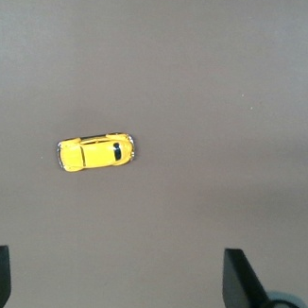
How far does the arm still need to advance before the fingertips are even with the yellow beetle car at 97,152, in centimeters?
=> 35.1 cm in the pointing direction.
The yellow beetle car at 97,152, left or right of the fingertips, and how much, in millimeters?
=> Looks like 51 mm left.
